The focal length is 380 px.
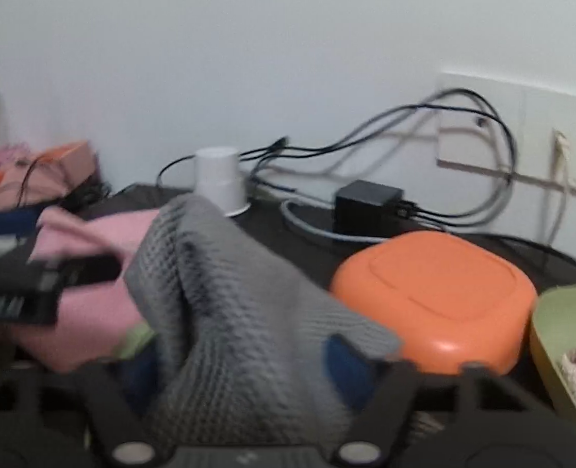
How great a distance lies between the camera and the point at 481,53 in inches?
12.16

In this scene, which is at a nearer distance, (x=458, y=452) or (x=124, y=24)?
(x=458, y=452)

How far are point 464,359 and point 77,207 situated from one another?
1.853 ft

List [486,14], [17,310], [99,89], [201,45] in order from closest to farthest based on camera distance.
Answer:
[17,310] → [486,14] → [201,45] → [99,89]

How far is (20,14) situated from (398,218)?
0.85 meters

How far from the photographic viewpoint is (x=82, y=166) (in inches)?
21.79

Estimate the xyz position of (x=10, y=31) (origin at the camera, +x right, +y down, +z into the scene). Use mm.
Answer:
(-618, -485, 617)

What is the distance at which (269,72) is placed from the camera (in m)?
0.42

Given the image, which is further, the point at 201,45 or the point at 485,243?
the point at 201,45

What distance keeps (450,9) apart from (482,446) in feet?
1.25

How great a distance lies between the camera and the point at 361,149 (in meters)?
0.41

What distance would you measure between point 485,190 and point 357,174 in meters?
0.14

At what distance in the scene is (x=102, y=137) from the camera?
1.938 feet

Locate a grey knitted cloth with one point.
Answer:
(231, 312)

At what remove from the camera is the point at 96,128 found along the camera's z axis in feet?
1.94

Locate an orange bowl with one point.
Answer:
(432, 286)

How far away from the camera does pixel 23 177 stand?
48.0 centimetres

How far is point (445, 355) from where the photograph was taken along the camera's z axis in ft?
0.59

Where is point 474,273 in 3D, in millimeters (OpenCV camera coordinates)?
(127, 25, 237)
